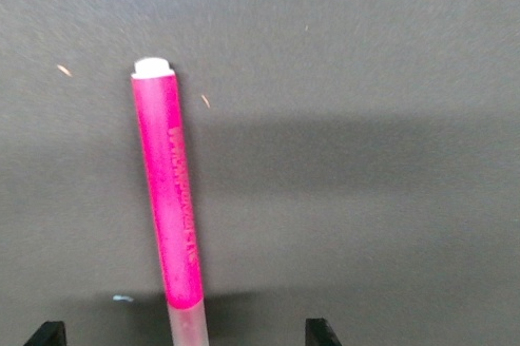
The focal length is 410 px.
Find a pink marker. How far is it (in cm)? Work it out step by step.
Pixel: (170, 225)
Opposite edges: (153, 222), (194, 216)
Size in the image = sqrt((194 - 153)^2 + (222 - 216)^2) = 41 px
Real size ≈ 1.7 cm
Distance from the camera = focal length * real size / size in the image = 410 * 1.7 / 41 = 17.0 cm
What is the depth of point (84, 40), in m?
0.153
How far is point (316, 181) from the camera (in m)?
0.169
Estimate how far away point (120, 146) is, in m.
0.164
